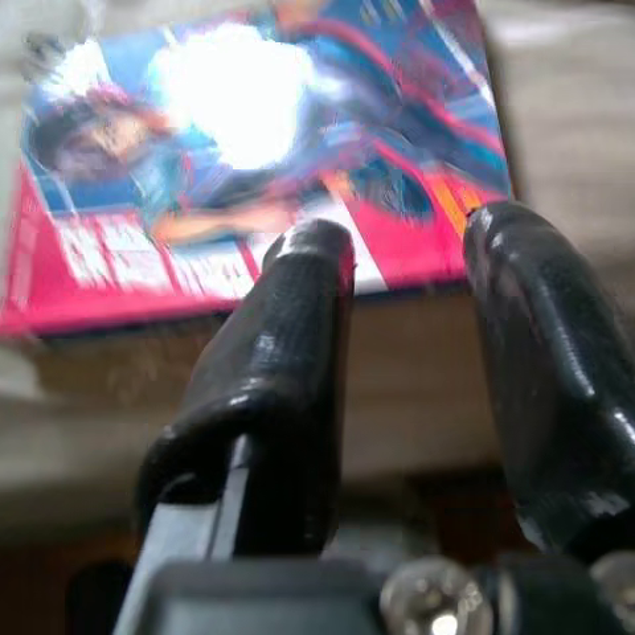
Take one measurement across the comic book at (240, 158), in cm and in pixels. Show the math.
Actual size ≈ 20.8 cm
Edge pixels: (20, 187), (497, 126)
Size in pixels = √((497 − 20)² + (187 − 126)²) = 481 px
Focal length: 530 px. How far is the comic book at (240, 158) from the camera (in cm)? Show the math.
Depth = focal length × actual size / size in pixels = 530 × 20.8 / 481 = 22.9 cm
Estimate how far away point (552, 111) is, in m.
0.211
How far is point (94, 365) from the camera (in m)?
0.211
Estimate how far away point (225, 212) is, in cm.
21.2
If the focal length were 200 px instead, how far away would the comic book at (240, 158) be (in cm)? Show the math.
Depth = focal length × actual size / size in pixels = 200 × 20.8 / 481 = 8.6 cm
